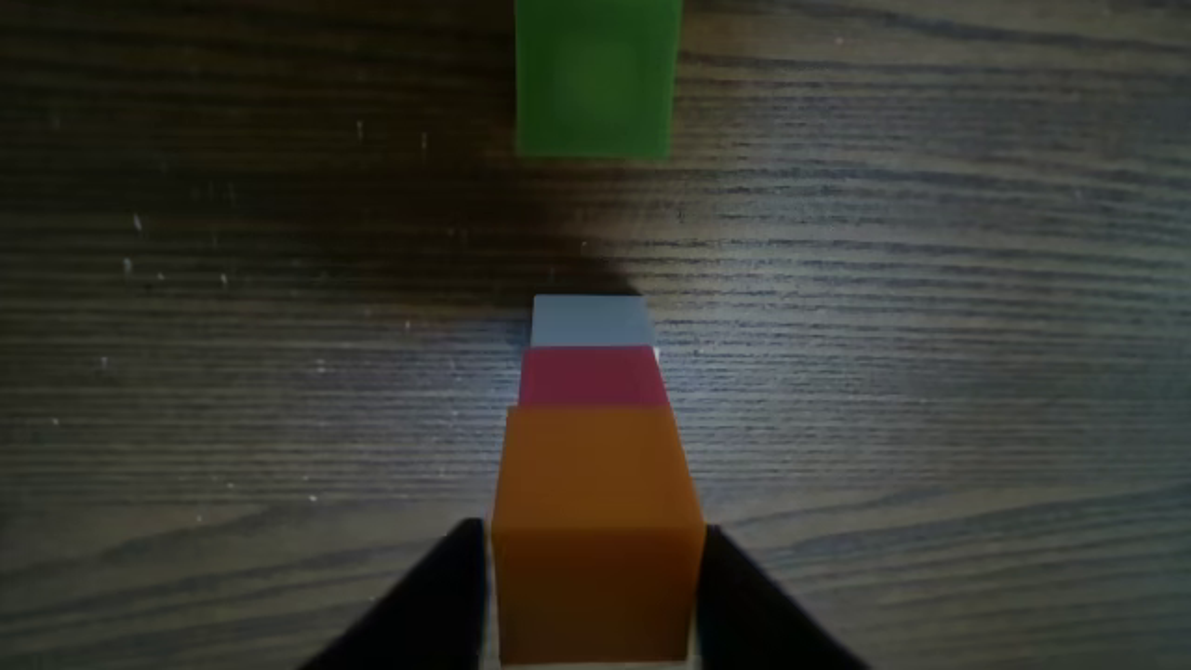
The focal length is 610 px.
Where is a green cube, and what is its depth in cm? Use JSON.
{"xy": [598, 45], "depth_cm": 9.6}
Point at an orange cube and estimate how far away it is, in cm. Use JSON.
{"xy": [598, 518], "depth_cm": 7.9}
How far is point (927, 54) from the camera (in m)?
0.123
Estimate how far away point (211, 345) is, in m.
0.143
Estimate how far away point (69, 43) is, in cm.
11.4
